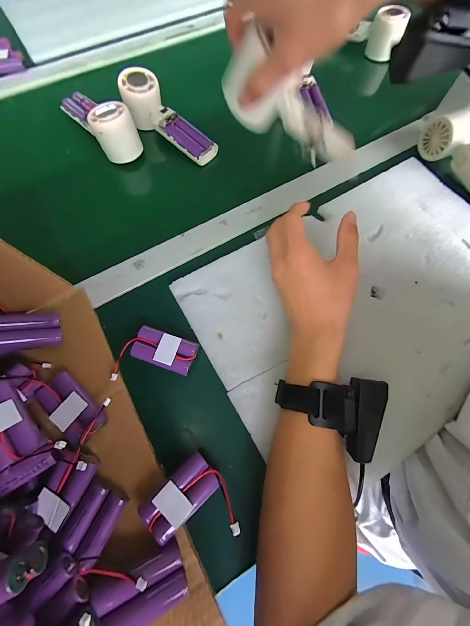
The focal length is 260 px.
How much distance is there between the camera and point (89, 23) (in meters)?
0.488

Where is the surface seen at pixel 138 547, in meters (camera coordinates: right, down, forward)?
(-0.083, 0.202, 0.220)

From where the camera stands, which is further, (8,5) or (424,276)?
(8,5)

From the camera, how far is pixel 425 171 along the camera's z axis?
369mm

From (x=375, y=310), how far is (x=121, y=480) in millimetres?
319

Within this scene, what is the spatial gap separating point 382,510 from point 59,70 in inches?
33.37

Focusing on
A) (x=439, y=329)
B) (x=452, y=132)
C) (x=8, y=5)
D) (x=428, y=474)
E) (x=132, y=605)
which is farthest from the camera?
(x=8, y=5)

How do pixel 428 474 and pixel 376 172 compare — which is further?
pixel 376 172

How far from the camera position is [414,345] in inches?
11.21

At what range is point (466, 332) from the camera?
287mm

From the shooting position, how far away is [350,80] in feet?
1.648

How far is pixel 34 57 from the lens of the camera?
450 mm

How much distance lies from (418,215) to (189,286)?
1.046 feet

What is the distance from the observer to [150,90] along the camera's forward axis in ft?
1.211

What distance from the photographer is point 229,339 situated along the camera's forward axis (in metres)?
0.281

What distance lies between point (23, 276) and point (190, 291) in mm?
155

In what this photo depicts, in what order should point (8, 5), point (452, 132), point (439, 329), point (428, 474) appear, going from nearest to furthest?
point (428, 474)
point (439, 329)
point (452, 132)
point (8, 5)

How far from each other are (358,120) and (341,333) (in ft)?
2.061

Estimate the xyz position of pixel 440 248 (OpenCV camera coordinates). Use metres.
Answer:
(0.261, -0.082, 0.325)

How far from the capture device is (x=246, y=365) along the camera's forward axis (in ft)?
0.890

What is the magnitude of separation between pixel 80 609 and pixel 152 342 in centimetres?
19.9

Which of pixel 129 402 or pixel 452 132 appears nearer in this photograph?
pixel 129 402

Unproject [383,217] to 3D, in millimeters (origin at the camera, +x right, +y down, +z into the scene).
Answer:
(198, -127, 340)
